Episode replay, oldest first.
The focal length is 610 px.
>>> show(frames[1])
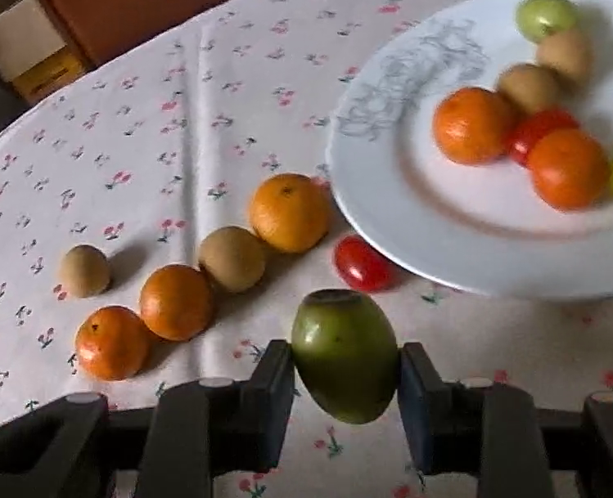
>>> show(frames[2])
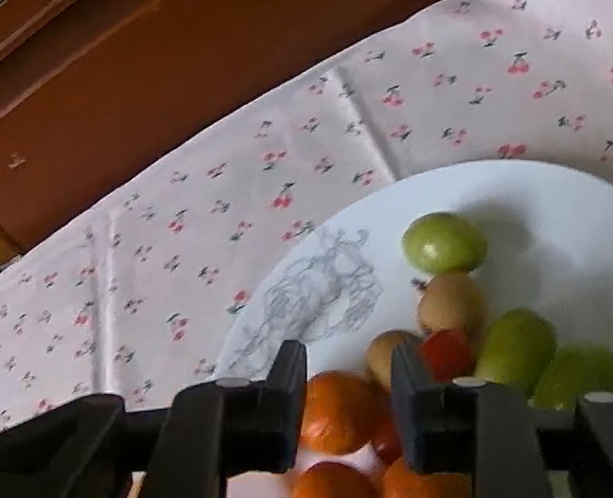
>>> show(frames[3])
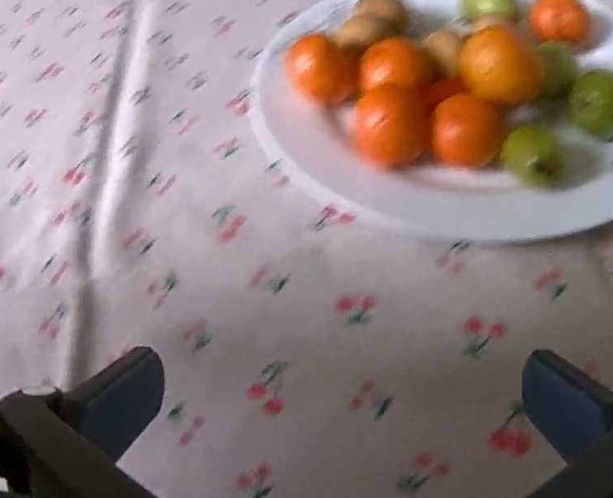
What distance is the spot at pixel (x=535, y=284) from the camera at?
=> 20.2 cm
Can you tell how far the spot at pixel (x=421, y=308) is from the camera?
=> 20.5 cm
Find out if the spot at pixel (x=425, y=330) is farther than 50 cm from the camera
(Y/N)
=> N
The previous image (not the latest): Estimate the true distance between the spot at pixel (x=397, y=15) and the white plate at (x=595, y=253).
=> 23.9 cm
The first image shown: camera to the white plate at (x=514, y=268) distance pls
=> 20.0 cm
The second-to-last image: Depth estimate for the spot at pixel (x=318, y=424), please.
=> 21.4 cm
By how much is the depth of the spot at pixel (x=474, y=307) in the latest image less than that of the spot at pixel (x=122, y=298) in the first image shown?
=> 8.7 cm
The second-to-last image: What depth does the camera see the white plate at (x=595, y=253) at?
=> 21.9 cm
